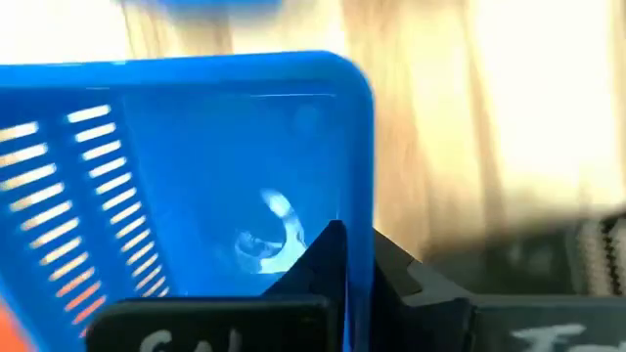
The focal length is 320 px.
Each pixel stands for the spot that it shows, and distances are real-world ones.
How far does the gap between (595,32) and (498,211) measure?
0.170m

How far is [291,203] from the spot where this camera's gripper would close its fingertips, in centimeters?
7.1

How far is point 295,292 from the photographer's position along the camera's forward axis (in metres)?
0.060

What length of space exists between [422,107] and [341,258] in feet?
0.710

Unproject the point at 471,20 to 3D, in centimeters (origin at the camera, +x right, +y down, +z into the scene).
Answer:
(12.9, -13.2, 25.9)

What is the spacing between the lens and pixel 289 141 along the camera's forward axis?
16.6 cm

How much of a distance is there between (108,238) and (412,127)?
0.222 metres

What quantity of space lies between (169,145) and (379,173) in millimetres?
160

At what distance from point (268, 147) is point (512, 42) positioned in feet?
0.760

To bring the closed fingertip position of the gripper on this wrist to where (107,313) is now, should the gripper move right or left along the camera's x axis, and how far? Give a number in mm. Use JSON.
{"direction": "left", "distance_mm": 34}

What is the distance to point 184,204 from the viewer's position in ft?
0.583

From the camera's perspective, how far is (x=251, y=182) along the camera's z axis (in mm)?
173

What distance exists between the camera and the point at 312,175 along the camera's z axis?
6.71 inches

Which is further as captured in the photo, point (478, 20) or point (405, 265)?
point (478, 20)

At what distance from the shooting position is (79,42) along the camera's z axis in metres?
0.247

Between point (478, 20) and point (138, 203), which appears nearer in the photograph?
point (138, 203)

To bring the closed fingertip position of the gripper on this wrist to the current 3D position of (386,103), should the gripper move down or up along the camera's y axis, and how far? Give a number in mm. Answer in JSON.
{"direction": "up", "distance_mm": 81}

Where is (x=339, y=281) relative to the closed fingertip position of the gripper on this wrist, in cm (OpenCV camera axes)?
(-0.5, 0.2, -4.4)

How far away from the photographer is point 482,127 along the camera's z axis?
26.3cm

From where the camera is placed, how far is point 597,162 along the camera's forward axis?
267 millimetres

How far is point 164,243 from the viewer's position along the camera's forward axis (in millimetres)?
185

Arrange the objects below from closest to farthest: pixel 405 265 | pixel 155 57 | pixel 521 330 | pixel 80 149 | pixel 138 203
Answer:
pixel 521 330 → pixel 405 265 → pixel 80 149 → pixel 138 203 → pixel 155 57

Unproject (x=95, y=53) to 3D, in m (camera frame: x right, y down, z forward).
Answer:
(-0.174, -0.100, 0.248)

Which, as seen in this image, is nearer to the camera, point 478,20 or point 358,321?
point 358,321

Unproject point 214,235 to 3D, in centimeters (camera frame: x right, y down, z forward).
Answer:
(-5.9, 3.2, 18.3)

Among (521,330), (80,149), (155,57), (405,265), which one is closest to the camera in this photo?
(521,330)

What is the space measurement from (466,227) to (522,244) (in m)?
0.052
